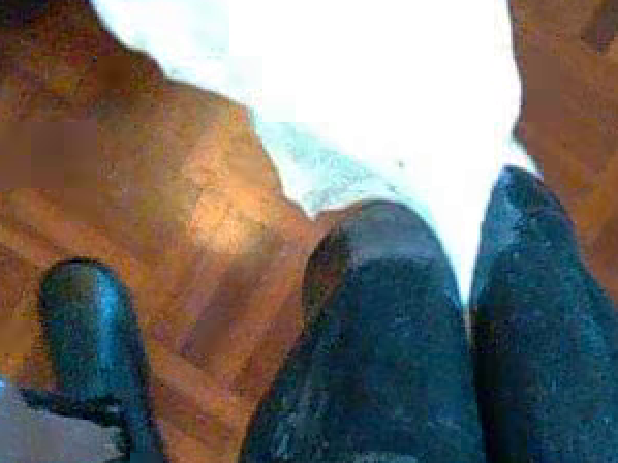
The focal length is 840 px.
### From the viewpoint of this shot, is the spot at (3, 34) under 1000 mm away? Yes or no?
yes

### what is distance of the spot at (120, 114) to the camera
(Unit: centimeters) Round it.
Maybe 65 cm.

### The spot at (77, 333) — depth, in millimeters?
It's 640 mm away.

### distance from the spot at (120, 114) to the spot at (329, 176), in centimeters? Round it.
The distance is about 59 cm.

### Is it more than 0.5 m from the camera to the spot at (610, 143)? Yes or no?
yes

